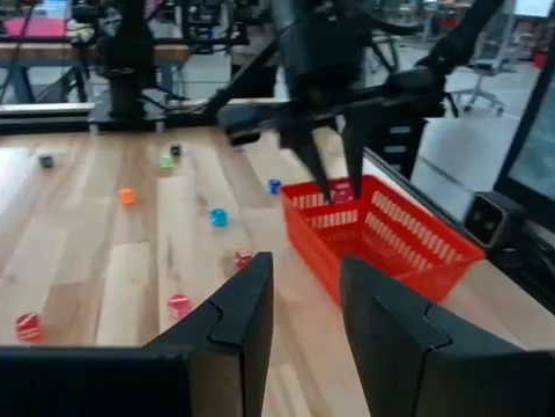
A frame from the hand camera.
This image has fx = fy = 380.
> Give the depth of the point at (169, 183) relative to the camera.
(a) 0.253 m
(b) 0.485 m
(b)
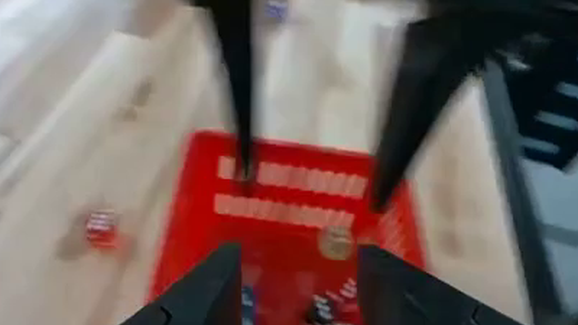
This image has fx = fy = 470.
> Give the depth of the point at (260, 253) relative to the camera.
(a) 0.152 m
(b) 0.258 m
(b)
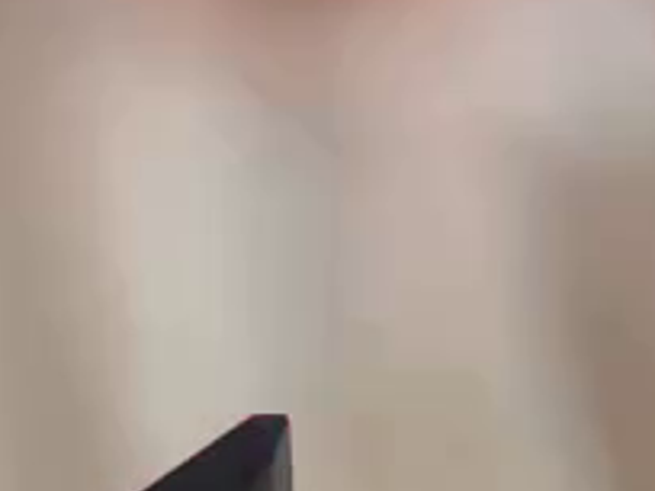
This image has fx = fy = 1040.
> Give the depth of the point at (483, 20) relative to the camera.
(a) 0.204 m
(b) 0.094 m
(a)
